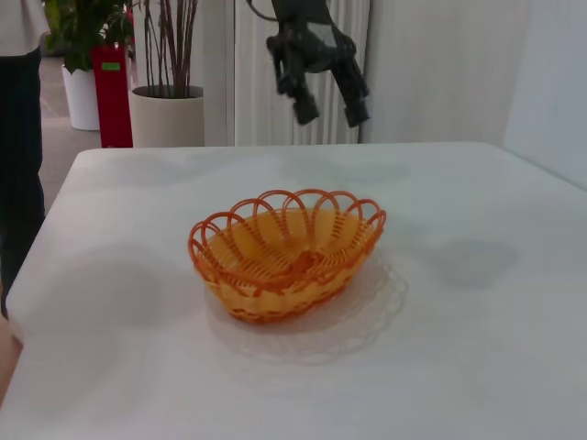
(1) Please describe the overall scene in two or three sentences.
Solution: An empty-looking orange basket sits on a pale, round, lace-like mat on a white table. A dark two-fingered gripper reaches in from the top of the view. Potted plants, a red upright object and a pale curtain can be seen in the background.
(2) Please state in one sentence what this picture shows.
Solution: The picture shows an orange woven basket with a looped rim resting on a white table, with a dark gripper visible above it.
(3) So how far is the point at pixel <19, 138> from point <375, 137>? Use metres. Format: JSON
Solution: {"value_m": 0.97}
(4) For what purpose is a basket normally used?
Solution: A basket is normally used for holding or carrying items such as fruit or bread.
(5) Estimate the distance between the camera and point <329, 182>. Use metres. Format: JSON
Solution: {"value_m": 0.65}
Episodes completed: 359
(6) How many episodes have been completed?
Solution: A total of 359 episodes have been completed.
